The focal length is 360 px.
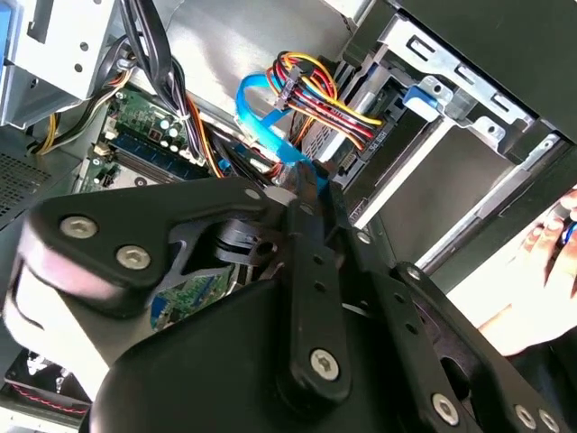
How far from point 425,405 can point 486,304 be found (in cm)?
46.3

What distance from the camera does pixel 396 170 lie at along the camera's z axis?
0.628 feet

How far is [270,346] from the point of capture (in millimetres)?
73

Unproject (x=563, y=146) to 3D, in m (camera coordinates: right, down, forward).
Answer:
(0.128, -0.031, 0.163)

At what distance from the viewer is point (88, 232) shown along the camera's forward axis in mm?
71

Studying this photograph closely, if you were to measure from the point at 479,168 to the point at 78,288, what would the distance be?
0.224 metres

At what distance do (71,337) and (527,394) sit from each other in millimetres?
105

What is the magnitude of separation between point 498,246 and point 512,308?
1.101 feet

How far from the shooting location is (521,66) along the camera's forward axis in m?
0.142

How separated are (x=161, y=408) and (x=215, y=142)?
0.790 feet

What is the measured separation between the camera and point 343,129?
17.3 cm

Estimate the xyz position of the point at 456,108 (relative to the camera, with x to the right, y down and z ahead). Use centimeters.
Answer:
(8.0, -5.0, 16.8)

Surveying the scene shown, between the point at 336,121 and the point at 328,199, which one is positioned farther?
the point at 336,121

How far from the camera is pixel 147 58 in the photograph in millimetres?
216

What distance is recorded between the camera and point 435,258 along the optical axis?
20.1 cm

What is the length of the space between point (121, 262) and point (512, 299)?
498mm

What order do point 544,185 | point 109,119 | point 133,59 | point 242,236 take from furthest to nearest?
point 109,119, point 133,59, point 544,185, point 242,236

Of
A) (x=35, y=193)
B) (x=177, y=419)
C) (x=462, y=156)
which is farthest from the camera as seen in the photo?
(x=35, y=193)

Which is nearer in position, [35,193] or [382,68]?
[382,68]

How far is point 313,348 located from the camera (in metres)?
0.067

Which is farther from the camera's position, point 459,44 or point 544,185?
point 544,185

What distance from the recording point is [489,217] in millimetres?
182

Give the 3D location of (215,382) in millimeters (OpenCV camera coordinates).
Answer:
(-12, 29, 61)
